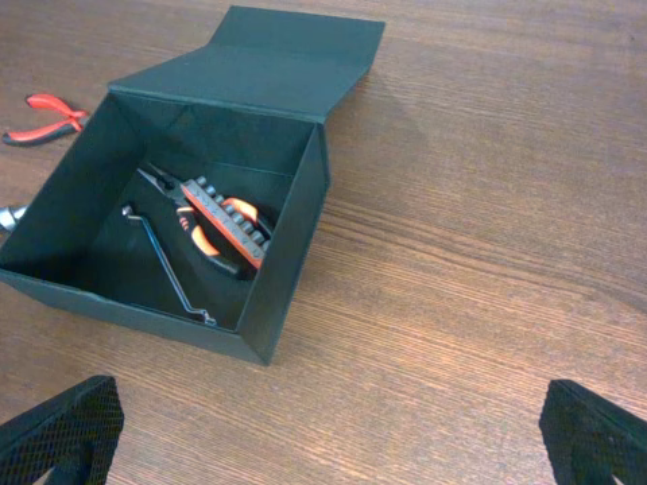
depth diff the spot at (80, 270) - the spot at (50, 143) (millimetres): -82
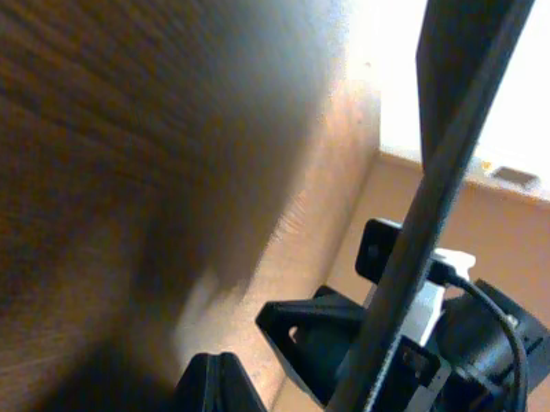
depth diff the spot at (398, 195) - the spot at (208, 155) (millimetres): 770
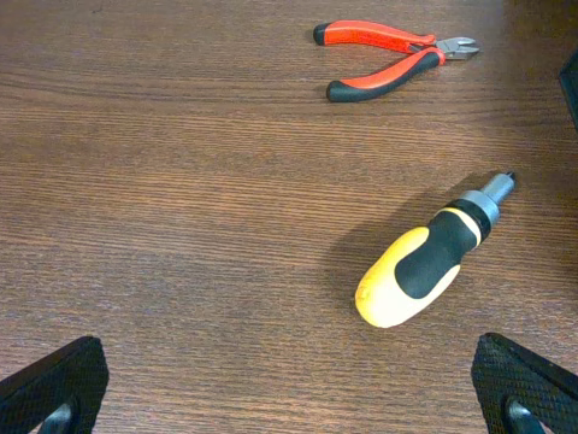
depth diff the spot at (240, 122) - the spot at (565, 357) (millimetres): 74
